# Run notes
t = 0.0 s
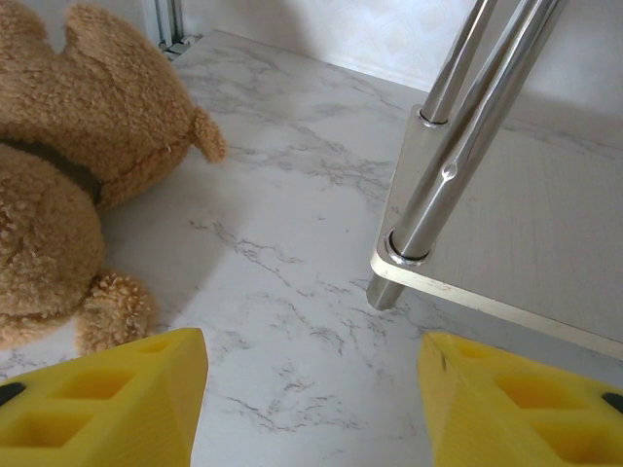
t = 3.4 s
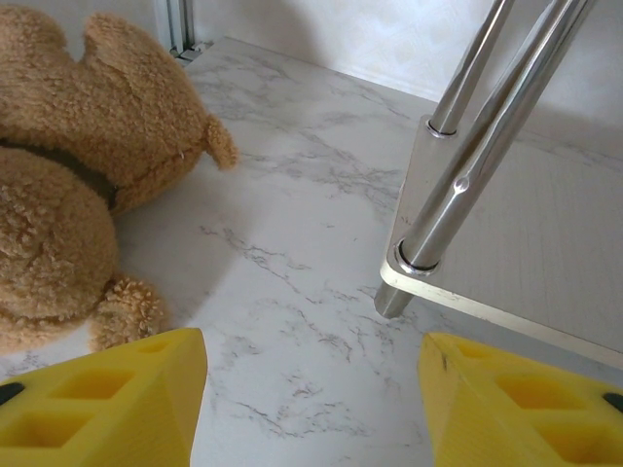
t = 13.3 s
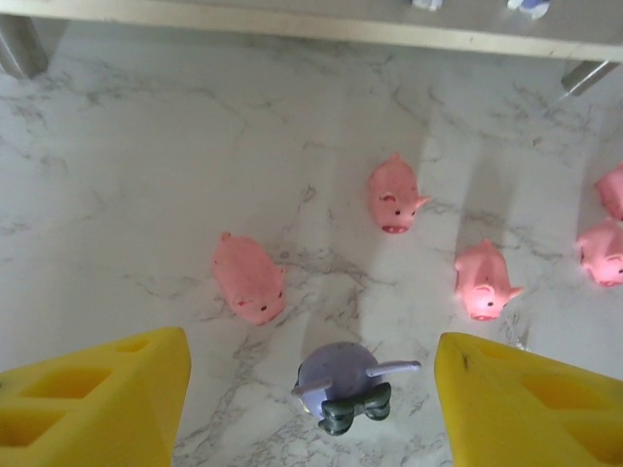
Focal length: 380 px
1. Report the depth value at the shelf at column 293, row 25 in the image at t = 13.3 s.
0.213 m.
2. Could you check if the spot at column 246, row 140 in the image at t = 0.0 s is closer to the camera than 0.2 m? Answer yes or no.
No.
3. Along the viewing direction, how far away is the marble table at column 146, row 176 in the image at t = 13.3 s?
0.217 m.
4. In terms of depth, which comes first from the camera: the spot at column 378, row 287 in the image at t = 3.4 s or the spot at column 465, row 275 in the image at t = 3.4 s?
The spot at column 465, row 275 in the image at t = 3.4 s.
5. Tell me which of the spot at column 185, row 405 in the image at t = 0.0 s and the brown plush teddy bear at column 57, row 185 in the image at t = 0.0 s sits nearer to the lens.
The spot at column 185, row 405 in the image at t = 0.0 s.
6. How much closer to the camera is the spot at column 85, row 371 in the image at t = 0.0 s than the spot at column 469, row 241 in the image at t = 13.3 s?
0.198 m.
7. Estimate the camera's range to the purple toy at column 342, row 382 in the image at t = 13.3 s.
0.155 m.
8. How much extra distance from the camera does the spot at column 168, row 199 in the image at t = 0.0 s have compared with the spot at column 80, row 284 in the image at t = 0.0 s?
0.107 m.
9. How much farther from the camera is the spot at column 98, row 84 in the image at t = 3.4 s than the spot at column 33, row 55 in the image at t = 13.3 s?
0.033 m.
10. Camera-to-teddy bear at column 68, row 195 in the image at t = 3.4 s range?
0.215 m.
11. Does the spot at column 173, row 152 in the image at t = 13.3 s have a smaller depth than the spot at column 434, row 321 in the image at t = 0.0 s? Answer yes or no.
Yes.
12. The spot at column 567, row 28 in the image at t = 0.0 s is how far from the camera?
0.413 m.
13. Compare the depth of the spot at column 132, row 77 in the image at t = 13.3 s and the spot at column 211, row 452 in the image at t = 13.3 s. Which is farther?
The spot at column 132, row 77 in the image at t = 13.3 s.
